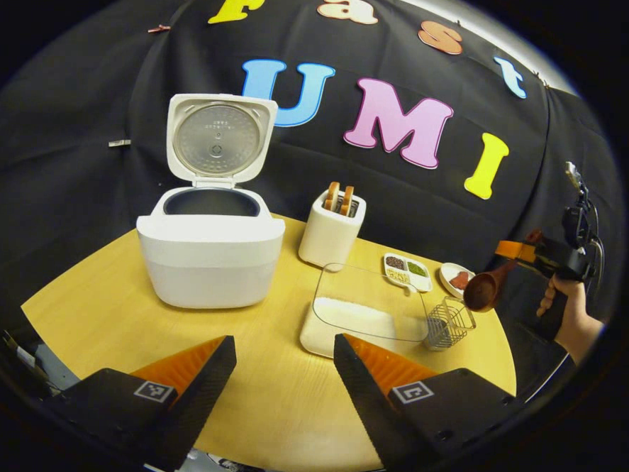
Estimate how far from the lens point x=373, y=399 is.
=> The distance from the camera to point x=373, y=399 is 0.077 metres.
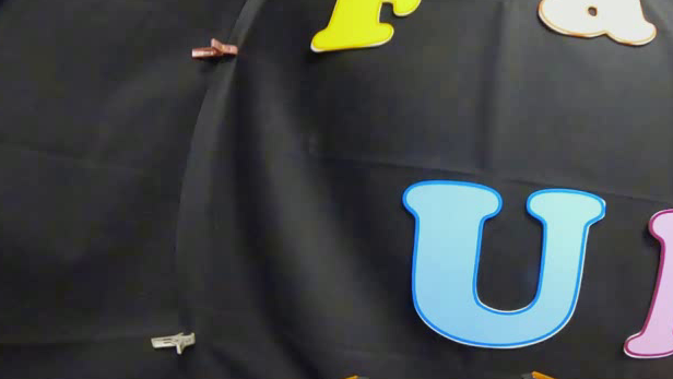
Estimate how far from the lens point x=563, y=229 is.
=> The distance from the camera to point x=563, y=229 is 0.456 metres.
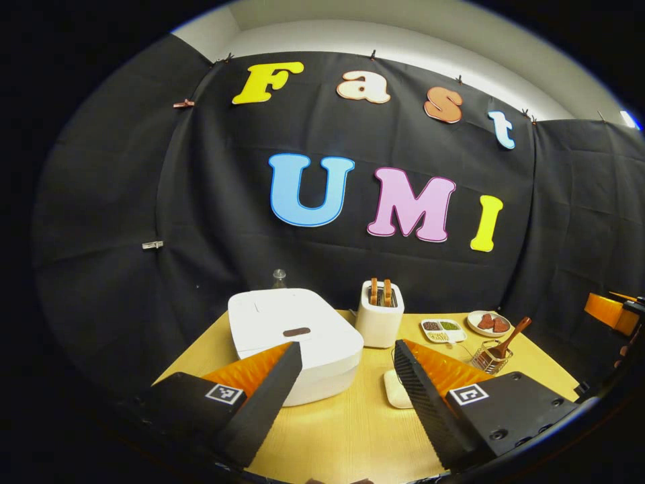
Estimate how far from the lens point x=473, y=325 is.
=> The distance from the camera to point x=473, y=325 is 0.612 metres.
